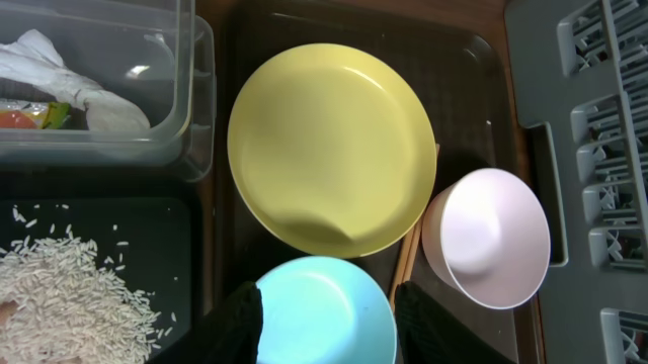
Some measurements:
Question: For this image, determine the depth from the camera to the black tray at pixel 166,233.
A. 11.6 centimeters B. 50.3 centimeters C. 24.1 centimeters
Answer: C

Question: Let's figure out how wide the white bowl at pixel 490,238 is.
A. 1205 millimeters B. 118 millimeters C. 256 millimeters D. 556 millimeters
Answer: B

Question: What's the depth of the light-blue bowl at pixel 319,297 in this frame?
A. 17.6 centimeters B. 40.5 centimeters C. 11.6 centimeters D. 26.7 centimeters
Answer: D

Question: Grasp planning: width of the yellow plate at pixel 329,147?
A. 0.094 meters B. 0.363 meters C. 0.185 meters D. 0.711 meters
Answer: C

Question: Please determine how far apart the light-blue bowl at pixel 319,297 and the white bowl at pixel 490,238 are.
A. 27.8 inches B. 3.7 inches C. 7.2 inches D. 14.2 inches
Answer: C

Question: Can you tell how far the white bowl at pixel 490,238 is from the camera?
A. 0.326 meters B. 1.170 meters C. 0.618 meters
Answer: A

